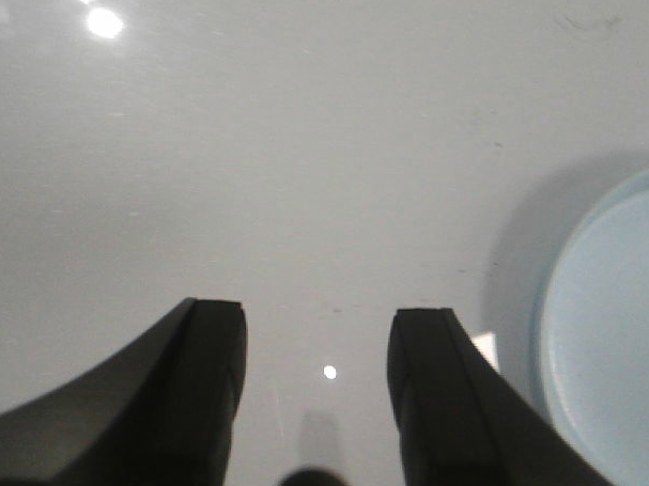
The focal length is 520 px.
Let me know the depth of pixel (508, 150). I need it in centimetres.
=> 26.4 centimetres
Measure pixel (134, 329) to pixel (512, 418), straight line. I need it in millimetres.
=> 198 millimetres
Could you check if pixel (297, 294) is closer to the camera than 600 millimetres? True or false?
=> true
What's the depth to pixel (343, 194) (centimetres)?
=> 25.4 centimetres
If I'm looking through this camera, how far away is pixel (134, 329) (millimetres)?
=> 242 millimetres
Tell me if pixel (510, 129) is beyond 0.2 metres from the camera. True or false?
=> true
